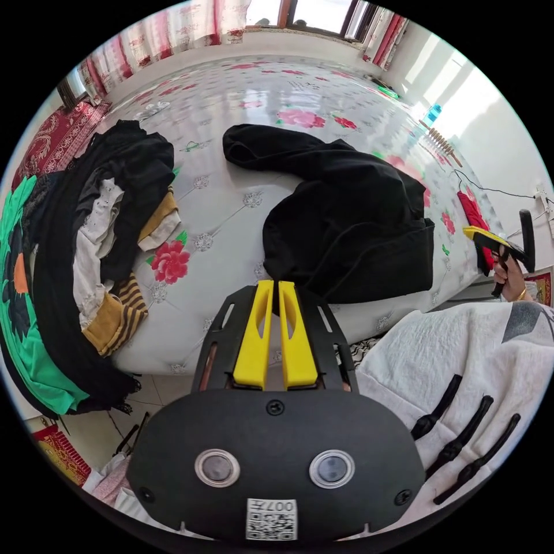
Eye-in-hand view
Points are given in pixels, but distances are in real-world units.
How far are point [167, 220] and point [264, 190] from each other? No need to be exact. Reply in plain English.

The 3D distance between point [167, 220] and point [264, 190] comes to 173 mm.

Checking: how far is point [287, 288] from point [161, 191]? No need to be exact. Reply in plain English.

Point [161, 191] lies at a distance from point [287, 288] of about 270 mm.

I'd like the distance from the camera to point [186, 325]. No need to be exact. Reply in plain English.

The depth of point [186, 325] is 212 mm.

